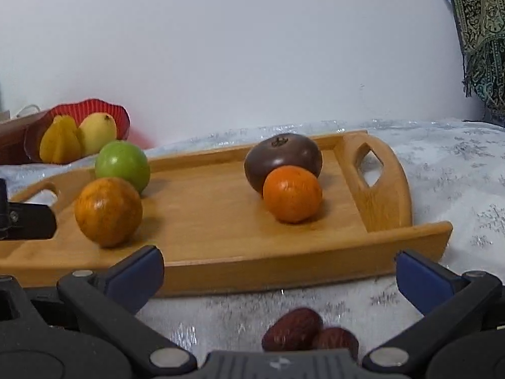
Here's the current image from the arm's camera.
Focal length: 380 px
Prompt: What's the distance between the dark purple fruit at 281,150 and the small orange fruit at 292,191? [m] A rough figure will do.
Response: 0.06 metres

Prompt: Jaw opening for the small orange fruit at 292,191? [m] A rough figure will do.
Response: 0.04 metres

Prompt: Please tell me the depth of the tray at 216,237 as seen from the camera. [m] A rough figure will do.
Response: 0.27 metres

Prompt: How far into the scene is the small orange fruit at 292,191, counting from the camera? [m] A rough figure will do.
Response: 0.26 metres

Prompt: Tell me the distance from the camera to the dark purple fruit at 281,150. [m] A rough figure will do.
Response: 0.31 metres

